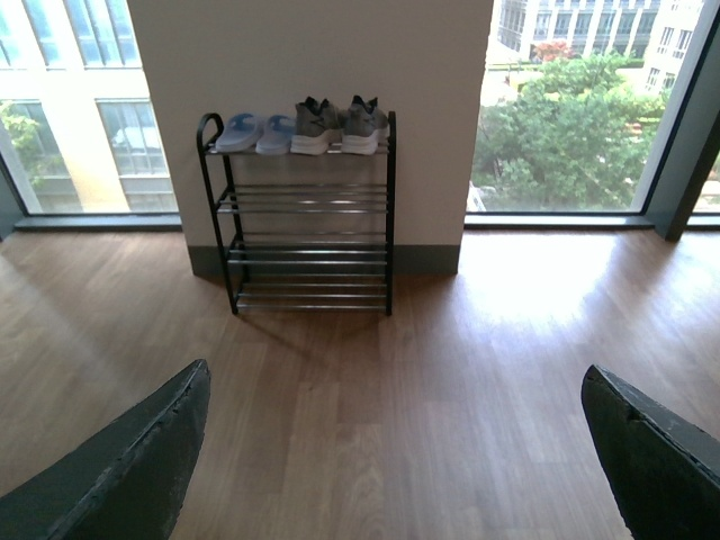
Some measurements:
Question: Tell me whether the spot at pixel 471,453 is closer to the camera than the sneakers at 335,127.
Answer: Yes.

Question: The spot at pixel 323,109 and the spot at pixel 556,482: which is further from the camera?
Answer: spot at pixel 323,109

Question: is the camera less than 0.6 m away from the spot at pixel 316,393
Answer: No.

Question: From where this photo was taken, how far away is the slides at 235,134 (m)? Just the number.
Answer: 1.169

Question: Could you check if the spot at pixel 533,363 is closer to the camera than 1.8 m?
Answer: Yes.

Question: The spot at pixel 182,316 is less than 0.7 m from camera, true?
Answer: No.

